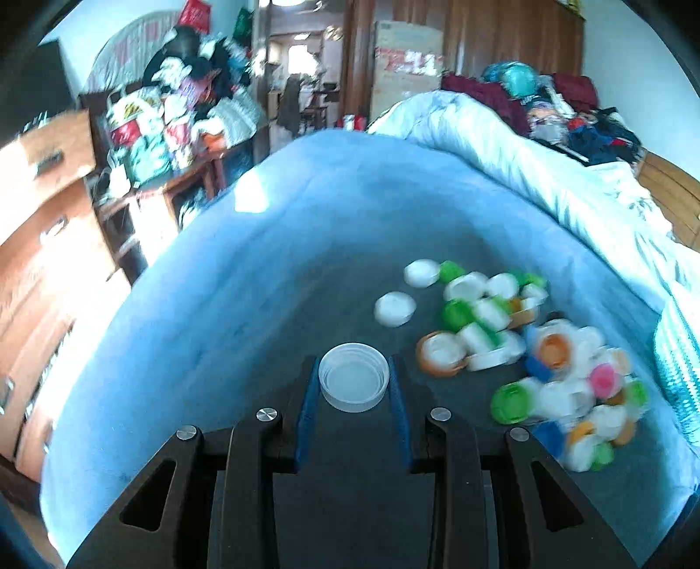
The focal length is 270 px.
Of the spot at [208, 363] and the spot at [284, 520], the one with the larger depth is the spot at [208, 363].
Of the spot at [299, 92] and the spot at [525, 258], the one with the larger depth is the spot at [299, 92].
Of the spot at [413, 471] and the spot at [556, 381], the one with the larger depth is the spot at [556, 381].
The distance between the lens and the spot at [494, 439] is 6.7cm.
